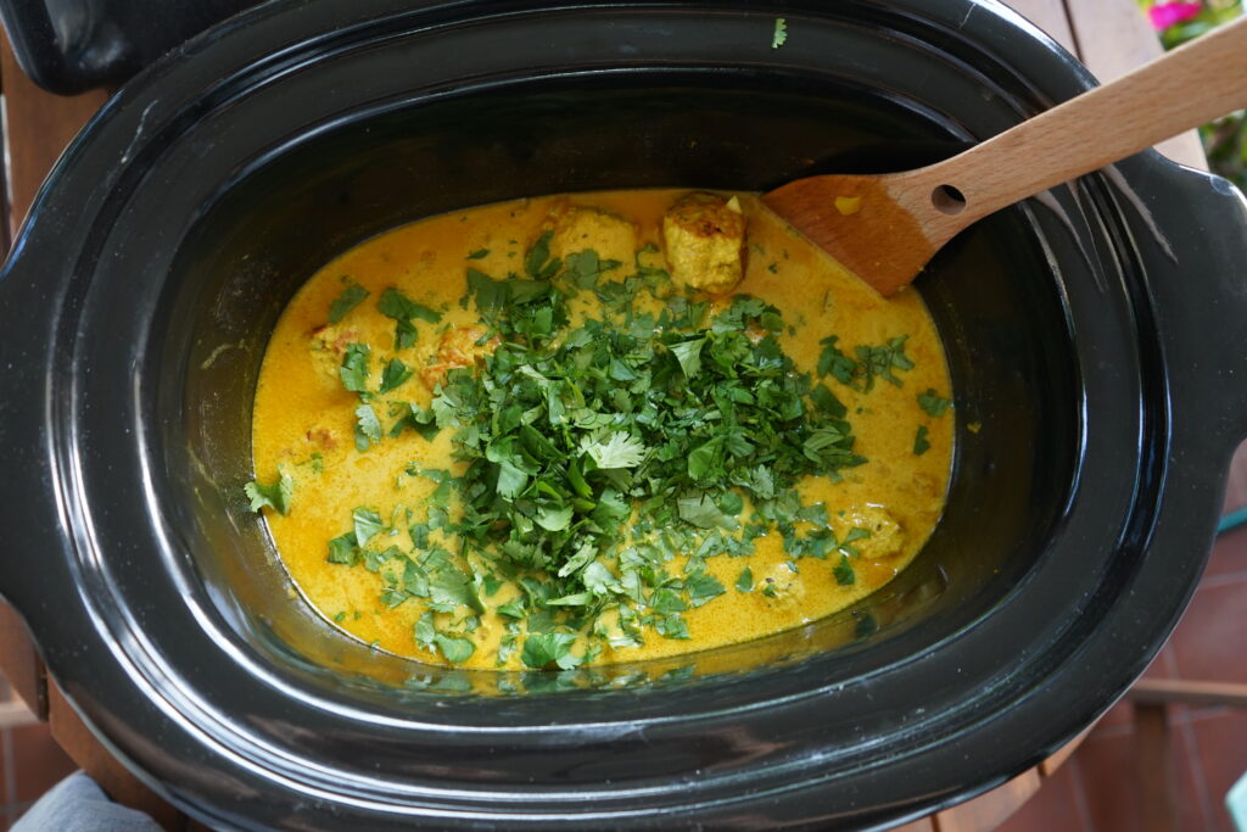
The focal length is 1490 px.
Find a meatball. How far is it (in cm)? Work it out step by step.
Location: (705, 243)
Endpoints: (694, 194), (716, 294)
Size in the image = sqrt((716 - 694)^2 + (294 - 194)^2) = 102 px
Real size: about 3.8 cm
Depth = focal length * real size / size in the image = 1490 * 3.8 / 102 = 55.5 cm
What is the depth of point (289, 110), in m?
0.479
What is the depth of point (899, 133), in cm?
50.4
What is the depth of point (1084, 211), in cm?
48.0
